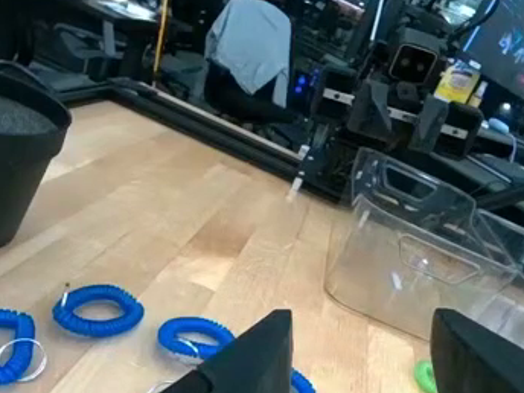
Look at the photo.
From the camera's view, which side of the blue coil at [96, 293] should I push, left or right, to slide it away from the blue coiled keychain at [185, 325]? right
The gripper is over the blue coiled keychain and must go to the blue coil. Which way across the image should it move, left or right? left
